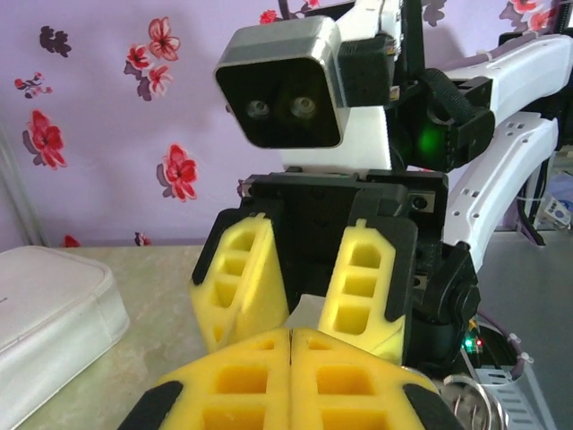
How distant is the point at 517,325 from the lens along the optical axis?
1.489 ft

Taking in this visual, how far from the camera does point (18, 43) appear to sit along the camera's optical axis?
24.58 inches

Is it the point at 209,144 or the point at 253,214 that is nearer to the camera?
the point at 253,214

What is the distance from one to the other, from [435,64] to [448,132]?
432 millimetres

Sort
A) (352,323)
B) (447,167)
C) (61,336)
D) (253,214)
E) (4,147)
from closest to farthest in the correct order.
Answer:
(352,323), (253,214), (447,167), (61,336), (4,147)

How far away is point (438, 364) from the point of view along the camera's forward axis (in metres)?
0.377

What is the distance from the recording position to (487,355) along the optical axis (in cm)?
41.5

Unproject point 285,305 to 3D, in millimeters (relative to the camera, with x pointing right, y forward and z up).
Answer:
(-1, 165, -42)

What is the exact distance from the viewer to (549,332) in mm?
439

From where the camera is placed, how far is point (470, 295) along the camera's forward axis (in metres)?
0.339

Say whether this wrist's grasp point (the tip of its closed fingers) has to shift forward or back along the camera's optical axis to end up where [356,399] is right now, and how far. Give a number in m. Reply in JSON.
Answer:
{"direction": "back", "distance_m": 0.036}

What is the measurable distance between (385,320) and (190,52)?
24.59 inches

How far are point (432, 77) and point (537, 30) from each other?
48.8 centimetres

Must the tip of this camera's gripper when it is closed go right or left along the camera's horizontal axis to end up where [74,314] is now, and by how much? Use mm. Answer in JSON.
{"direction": "left", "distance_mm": 250}

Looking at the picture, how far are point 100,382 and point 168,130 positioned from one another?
0.443 metres

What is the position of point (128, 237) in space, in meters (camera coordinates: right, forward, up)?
(-0.353, 0.781, -0.052)

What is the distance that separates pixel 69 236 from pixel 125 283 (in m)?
0.297

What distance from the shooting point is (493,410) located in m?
0.341

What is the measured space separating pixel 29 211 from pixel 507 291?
923 mm

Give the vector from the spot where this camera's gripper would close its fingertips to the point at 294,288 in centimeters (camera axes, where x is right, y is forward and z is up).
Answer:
(0.3, 8.1, -0.7)

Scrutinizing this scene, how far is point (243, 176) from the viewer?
696 mm

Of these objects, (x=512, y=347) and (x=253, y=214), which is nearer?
(x=253, y=214)

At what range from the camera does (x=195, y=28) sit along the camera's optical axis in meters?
0.592

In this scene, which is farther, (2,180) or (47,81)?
(2,180)

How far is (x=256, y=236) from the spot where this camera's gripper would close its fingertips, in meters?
0.052

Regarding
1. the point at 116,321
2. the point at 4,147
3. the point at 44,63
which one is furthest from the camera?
the point at 4,147

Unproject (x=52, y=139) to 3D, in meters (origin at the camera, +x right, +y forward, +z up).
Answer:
(-0.468, 0.696, 0.150)
